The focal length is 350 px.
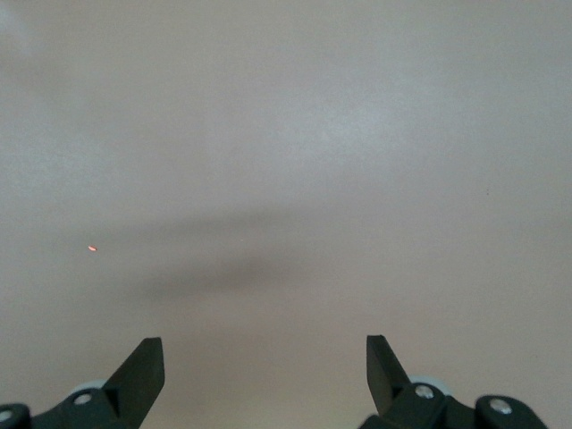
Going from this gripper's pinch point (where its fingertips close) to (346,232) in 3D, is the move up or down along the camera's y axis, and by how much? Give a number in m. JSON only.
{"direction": "up", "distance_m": 0.030}

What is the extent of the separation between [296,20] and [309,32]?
3.0 centimetres

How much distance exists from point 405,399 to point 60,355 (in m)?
0.756

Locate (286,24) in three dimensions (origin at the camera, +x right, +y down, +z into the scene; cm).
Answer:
(-0.3, -31.4, 56.4)

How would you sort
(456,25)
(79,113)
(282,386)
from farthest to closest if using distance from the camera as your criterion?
(282,386), (79,113), (456,25)

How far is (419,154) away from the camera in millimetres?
587

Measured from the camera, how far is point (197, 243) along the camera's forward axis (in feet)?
2.030

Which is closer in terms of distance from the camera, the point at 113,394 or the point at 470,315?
the point at 113,394

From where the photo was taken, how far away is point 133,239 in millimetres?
621

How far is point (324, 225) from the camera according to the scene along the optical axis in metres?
0.608

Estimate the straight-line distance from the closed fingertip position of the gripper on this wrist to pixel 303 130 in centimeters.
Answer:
47.1

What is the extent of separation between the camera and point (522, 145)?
1.905ft

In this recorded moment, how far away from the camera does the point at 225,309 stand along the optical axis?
63.4 centimetres

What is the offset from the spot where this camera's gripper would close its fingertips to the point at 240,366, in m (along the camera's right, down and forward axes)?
(-0.079, 0.225, 0.485)

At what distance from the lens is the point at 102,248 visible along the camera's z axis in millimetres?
625

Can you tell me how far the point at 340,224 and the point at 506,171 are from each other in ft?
0.973

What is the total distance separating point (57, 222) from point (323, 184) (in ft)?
1.582

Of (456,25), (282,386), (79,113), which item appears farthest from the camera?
(282,386)

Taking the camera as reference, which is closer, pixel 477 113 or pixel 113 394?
pixel 113 394

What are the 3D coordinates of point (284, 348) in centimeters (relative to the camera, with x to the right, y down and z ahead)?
(-0.7, 24.6, 64.2)

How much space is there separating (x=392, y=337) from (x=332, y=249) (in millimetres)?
200

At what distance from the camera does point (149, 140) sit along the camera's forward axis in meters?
0.596

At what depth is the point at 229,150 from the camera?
59.5 centimetres

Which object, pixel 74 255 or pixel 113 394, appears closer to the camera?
pixel 113 394

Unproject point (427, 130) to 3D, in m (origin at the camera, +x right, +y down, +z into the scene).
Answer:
(0.235, -0.145, 0.581)

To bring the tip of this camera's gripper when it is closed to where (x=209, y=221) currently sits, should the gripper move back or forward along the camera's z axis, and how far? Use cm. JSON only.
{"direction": "forward", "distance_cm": 44.9}

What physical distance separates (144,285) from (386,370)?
598mm
